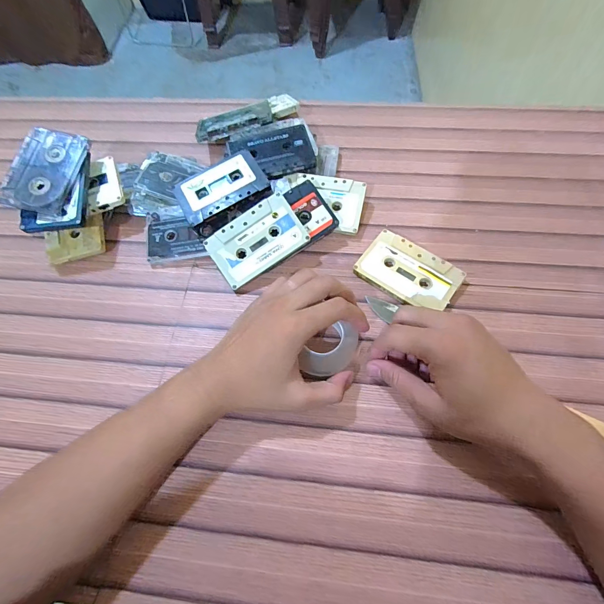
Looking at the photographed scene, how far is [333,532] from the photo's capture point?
0.261m

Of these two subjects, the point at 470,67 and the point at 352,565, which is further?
the point at 470,67

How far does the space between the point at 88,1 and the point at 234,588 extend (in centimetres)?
262.4

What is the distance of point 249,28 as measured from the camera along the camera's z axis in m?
1.958

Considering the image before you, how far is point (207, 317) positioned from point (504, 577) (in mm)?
327

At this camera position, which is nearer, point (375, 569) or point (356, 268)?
point (375, 569)

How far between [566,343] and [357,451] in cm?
22.7

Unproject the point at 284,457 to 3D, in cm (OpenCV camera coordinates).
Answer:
(-1.5, 13.4, 28.5)

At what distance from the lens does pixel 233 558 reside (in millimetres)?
261

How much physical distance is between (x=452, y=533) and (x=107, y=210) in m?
0.468

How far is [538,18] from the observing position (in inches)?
29.00

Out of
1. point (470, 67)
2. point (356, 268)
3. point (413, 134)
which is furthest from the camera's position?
point (470, 67)

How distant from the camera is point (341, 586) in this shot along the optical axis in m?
0.244

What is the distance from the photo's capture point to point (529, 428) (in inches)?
8.73

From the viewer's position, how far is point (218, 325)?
0.347 m

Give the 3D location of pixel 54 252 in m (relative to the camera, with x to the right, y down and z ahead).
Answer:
(-0.284, -0.057, 0.380)

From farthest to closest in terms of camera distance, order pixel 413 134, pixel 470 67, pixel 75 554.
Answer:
pixel 470 67, pixel 413 134, pixel 75 554

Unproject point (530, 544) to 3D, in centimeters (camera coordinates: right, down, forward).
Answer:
(17.1, 18.2, 24.8)

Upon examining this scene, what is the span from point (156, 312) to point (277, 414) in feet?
0.556

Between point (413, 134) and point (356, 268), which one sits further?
point (413, 134)

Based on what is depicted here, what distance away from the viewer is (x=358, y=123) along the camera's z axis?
483mm

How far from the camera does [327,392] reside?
0.901ft

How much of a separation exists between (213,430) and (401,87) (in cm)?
189.5
